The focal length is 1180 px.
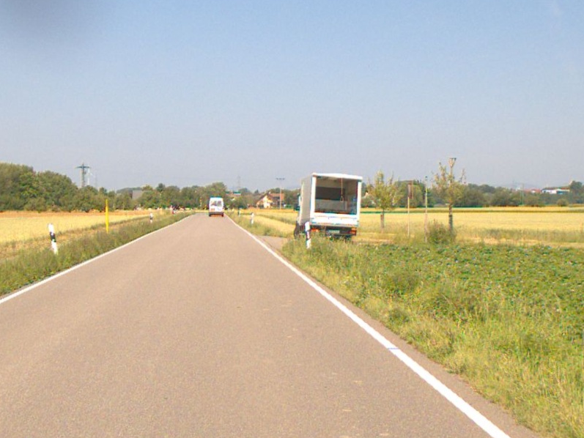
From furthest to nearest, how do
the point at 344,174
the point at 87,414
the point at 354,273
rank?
the point at 344,174, the point at 354,273, the point at 87,414

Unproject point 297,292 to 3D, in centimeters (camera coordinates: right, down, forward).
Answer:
(10, 120, 2025)

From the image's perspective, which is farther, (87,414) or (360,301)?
(360,301)

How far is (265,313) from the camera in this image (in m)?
16.1

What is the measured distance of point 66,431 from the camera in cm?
784

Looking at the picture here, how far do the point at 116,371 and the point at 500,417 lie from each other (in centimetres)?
363

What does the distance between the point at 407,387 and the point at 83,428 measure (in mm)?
3019

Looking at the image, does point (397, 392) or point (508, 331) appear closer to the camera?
point (397, 392)

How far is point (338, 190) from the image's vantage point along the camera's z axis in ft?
180

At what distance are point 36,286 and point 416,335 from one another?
36.5 feet

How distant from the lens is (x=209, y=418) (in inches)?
327

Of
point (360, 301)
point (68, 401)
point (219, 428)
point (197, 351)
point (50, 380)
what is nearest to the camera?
point (219, 428)

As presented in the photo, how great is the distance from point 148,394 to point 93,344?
3.60 metres

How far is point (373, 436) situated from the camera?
7.83m

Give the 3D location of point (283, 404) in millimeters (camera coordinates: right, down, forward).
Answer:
(-70, 1346, 9019)

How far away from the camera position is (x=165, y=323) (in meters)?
14.7

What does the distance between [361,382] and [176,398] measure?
1.76m

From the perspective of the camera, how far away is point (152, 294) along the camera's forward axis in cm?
1950

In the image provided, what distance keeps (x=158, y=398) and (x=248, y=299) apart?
963cm

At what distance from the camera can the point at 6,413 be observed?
342 inches

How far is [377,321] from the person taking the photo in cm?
1549

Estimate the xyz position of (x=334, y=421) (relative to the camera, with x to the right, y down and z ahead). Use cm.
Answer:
(30, 134, 828)

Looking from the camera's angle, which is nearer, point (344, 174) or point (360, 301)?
point (360, 301)
